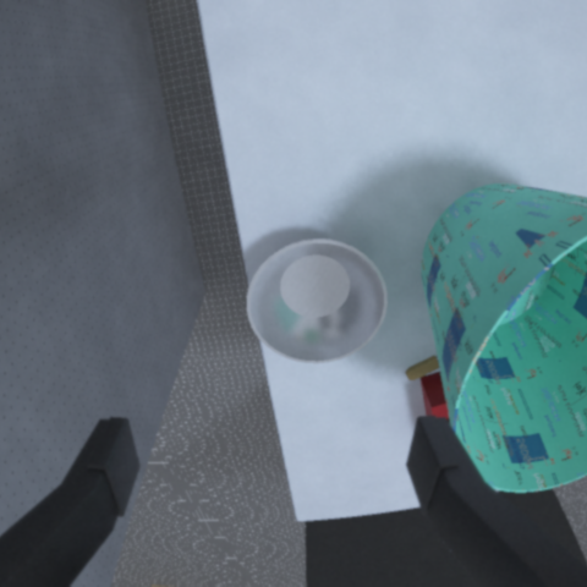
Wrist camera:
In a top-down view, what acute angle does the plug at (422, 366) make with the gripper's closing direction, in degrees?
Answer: 31
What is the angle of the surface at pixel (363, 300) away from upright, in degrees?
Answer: 41
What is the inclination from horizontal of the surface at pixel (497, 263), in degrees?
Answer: 81
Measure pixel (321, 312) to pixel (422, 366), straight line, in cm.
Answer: 13
